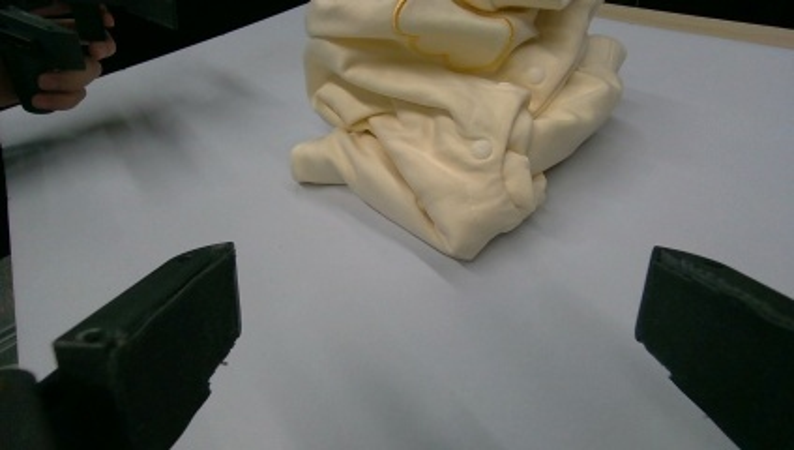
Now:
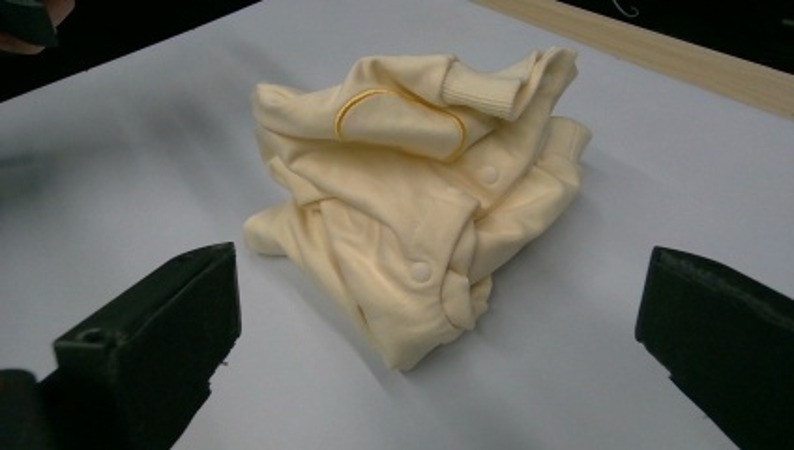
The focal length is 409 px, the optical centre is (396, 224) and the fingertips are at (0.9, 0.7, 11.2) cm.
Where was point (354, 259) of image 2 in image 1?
[411, 152]
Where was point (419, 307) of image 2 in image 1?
[481, 185]
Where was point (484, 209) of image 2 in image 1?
[532, 109]
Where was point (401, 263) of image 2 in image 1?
[461, 144]
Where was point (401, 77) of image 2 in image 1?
out of view
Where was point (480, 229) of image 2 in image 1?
[533, 119]
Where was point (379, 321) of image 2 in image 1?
[442, 202]
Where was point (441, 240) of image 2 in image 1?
[499, 118]
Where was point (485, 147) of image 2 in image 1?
[530, 51]
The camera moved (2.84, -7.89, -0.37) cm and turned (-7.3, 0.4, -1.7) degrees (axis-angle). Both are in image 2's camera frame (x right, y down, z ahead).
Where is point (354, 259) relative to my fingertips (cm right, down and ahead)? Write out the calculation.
Same point in image 1: (411, 152)
Lens distortion: small
Corrected for the turn = (411, 152) rotated by (7.3, -0.4, 1.7) degrees = (412, 97)
Shift in y = 97 − 259 = -162 px
Pixels from centre = 97 − 224 = -127 px
Depth = (focal length × move down − pixels from centre × move ahead) / shift = (409 × (-7.89) − (-127) × (-0.37)) / (-162) = (-3227.01 − 46.99) / (-162) = -3274 / (-162) = 20.2 cm
Right of the camera = (x − centre x) × depth / focal length = (354 − 396) × 20.2 / 409 = -2.1 cm
Down from the camera = (y − centre y) × depth / focal length = (259 − 224) × 20.2 / 409 = 1.7 cm
From the fingertips = (right, down, depth) − fingertips = (-2.1, 1.7, 20.2) − (0.9, 0.7, 11.2) = (-3.0, 1.0, 9.0) cm
Would the fingertips close on that exact spot? no
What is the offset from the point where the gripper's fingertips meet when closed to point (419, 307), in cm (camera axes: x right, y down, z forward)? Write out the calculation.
Same point in image 1: (481, 185)
Lens distortion: small
Corrected for the turn = (481, 185) rotated by (7.3, -0.4, 1.7) degrees = (482, 134)
Shift in y = 134 − 307 = -173 px
Pixels from centre = 134 − 224 = -90 px
Depth = (focal length × move down − pixels from centre × move ahead) / shift = (409 × (-7.89) − (-90) × (-0.37)) / (-173) = (-3227.01 − 33.3) / (-173) = -3260.31 / (-173) = 18.8 cm
Right of the camera = (x − centre x) × depth / focal length = (419 − 396) × 18.8 / 409 = 1.1 cm
Down from the camera = (y − centre y) × depth / focal length = (307 − 224) × 18.8 / 409 = 3.8 cm
From the fingertips = (right, down, depth) − fingertips = (1.1, 3.8, 18.8) − (0.9, 0.7, 11.2) = (0.2, 3.1, 7.6) cm
Would the fingertips close on that exact spot? no
